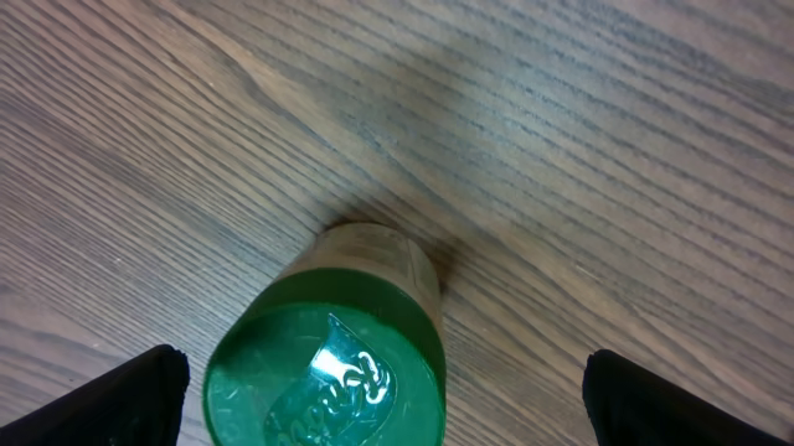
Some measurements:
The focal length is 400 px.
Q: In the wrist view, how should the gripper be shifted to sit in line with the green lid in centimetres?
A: left by 1.6 and down by 0.4
